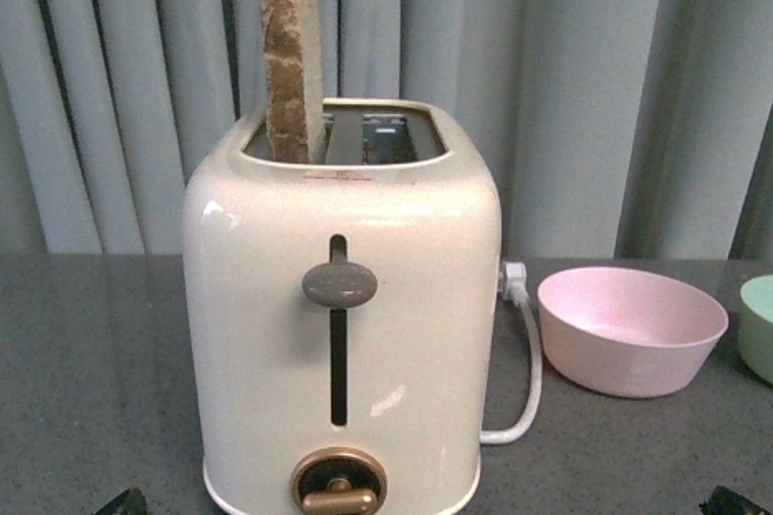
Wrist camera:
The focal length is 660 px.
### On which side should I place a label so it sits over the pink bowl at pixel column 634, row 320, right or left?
right

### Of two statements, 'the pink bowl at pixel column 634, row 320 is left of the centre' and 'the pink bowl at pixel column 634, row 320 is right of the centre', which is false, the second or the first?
the first

